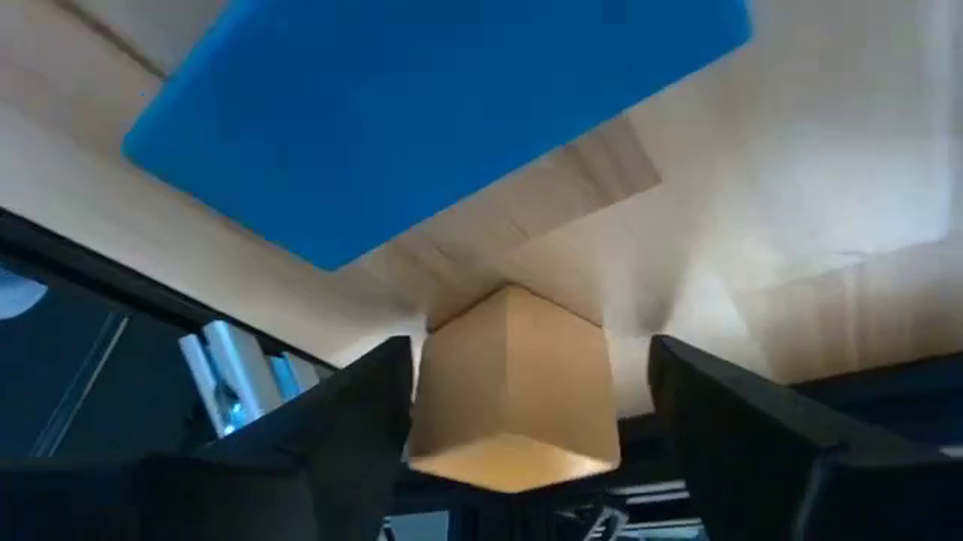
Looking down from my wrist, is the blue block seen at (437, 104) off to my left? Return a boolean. True
